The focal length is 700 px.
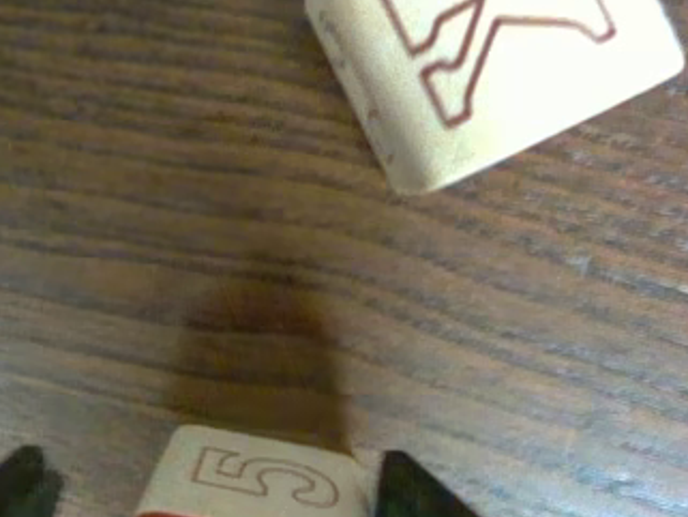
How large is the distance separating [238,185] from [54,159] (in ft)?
0.10

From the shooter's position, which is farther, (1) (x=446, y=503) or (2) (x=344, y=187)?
(2) (x=344, y=187)

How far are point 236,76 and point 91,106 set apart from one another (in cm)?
2.4

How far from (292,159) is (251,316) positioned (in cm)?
2.5

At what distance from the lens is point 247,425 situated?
111 millimetres

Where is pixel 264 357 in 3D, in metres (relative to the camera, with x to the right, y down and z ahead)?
(-0.013, 0.016, 0.111)

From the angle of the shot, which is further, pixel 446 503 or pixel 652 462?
pixel 652 462

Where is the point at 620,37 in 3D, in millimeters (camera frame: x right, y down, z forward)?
(29, -23, 79)

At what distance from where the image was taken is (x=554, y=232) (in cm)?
11.2

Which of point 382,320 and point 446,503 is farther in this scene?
point 382,320

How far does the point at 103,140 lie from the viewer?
0.346ft

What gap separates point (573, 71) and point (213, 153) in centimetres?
5.2

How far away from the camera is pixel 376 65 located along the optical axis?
0.08m

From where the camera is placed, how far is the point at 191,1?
10.4 cm

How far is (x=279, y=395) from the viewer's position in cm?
11.1

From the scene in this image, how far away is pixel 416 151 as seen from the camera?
0.08 m

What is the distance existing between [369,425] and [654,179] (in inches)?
2.21

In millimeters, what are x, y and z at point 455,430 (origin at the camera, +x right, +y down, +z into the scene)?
(16, 26, 114)

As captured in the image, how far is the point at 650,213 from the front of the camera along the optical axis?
0.11 meters

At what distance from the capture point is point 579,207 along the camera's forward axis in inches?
4.40
